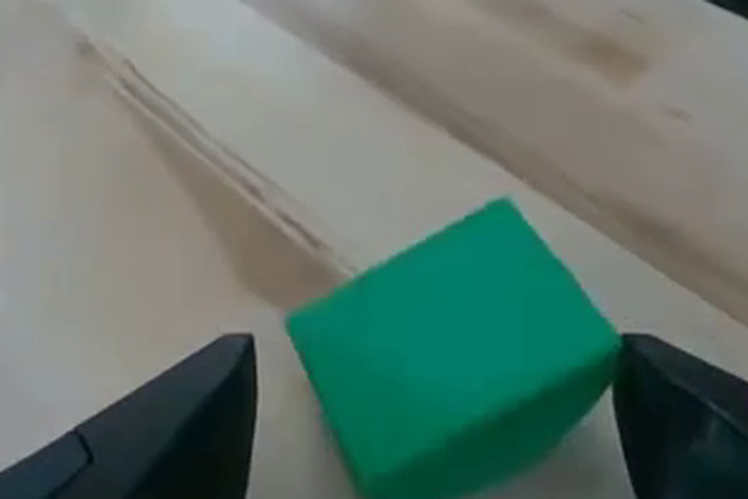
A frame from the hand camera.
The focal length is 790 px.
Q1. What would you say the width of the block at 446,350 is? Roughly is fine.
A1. The estimated width of the block at 446,350 is 4 cm.

